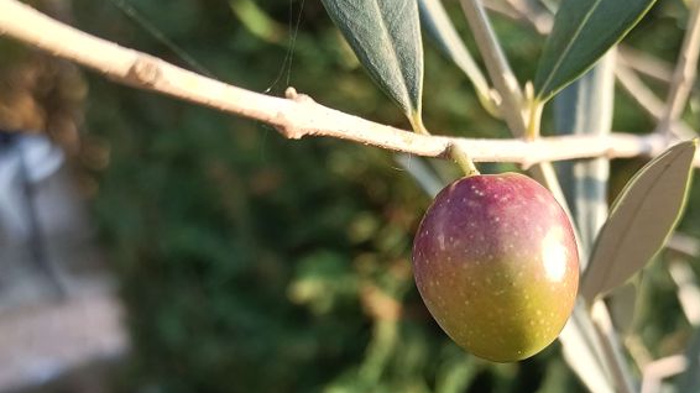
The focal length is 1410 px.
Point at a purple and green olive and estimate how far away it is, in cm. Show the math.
Position in the image: (497, 266)
Edge pixels: (478, 177), (520, 360)
Size in pixels = sqrt((520 - 478)^2 + (360 - 177)^2) = 188 px
Real size: about 2.0 cm
Distance = focal length * real size / size in pixels = 1410 * 2.0 / 188 = 15.0 cm
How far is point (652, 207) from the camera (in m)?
0.18
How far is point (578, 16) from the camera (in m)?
0.17
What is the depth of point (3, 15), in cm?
13.0
